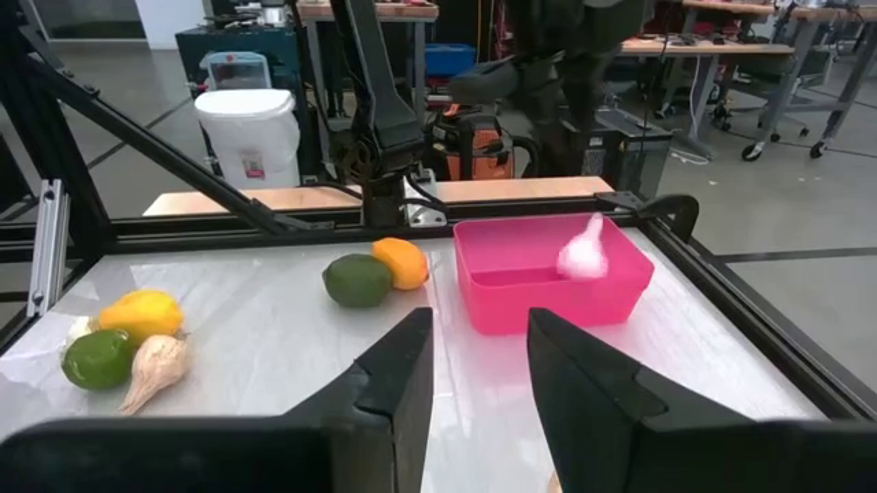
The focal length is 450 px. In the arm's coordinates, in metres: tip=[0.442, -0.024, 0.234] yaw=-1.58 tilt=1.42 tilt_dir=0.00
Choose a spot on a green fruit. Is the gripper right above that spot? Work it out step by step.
Green fruit: pixel (358, 275)
Going straight down, the gripper lands: below the image
Gap right in the image ~ -0.102 m
Gap up in the image ~ 0.301 m
Image right, in the arm's axes = (cos(yaw), sin(yaw)) = (cos(-1.58), sin(-1.58)) = (-0.009, -1.000)
Image up, in the arm's axes = (-sin(yaw), cos(yaw)) = (1.000, -0.009)
Move = gap right * image right + gap up * image up = -0.102 * (-0.009, -1.000) + 0.301 * (1.000, -0.009) = (0.302, 0.099) m
Goal = tip + move = (0.442, -0.024) + (0.302, 0.099) = (0.744, 0.075) m
Length of the move = sqrt(0.302**2 + 0.099**2) = 0.318 m
Lined up (within 0.02 m)? 0.318 >= 0.02, so no
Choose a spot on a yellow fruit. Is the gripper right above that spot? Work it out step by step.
Yellow fruit: pixel (144, 314)
Going straight down, the gripper lands: below the image
Gap right in the image ~ -0.287 m
Gap up in the image ~ 0.234 m
Image right, in the arm's axes = (cos(yaw), sin(yaw)) = (cos(-1.58), sin(-1.58)) = (-0.009, -1.000)
Image up, in the arm's axes = (-sin(yaw), cos(yaw)) = (1.000, -0.009)
Move = gap right * image right + gap up * image up = -0.287 * (-0.009, -1.000) + 0.234 * (1.000, -0.009) = (0.237, 0.285) m
Goal = tip + move = (0.442, -0.024) + (0.237, 0.285) = (0.679, 0.261) m
Length of the move = sqrt(0.237**2 + 0.285**2) = 0.371 m
Lined up (within 0.02 m)? 0.371 >= 0.02, so no
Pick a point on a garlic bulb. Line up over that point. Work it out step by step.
Garlic bulb: pixel (159, 367)
Going straight down, the gripper lands: below the image
Gap right in the image ~ -0.247 m
Gap up in the image ~ 0.180 m
Image right, in the arm's axes = (cos(yaw), sin(yaw)) = (cos(-1.58), sin(-1.58)) = (-0.009, -1.000)
Image up, in the arm's axes = (-sin(yaw), cos(yaw)) = (1.000, -0.009)
Move = gap right * image right + gap up * image up = -0.247 * (-0.009, -1.000) + 0.180 * (1.000, -0.009) = (0.182, 0.245) m
Goal = tip + move = (0.442, -0.024) + (0.182, 0.245) = (0.624, 0.221) m
Length of the move = sqrt(0.182**2 + 0.245**2) = 0.305 m
Lined up before the move (within 0.02 m)? 0.305 >= 0.02, so no
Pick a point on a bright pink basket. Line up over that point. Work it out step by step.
Bright pink basket: pixel (513, 273)
Going straight down, the gripper lands: below the image
Gap right in the image ~ 0.069 m
Gap up in the image ~ 0.362 m
Image right, in the arm's axes = (cos(yaw), sin(yaw)) = (cos(-1.58), sin(-1.58)) = (-0.009, -1.000)
Image up, in the arm's axes = (-sin(yaw), cos(yaw)) = (1.000, -0.009)
Move = gap right * image right + gap up * image up = 0.069 * (-0.009, -1.000) + 0.362 * (1.000, -0.009) = (0.361, -0.072) m
Goal = tip + move = (0.442, -0.024) + (0.361, -0.072) = (0.803, -0.096) m
Length of the move = sqrt(0.361**2 + (-0.072)**2) = 0.368 m
Lined up before the move (within 0.02 m)? 0.368 >= 0.02, so no
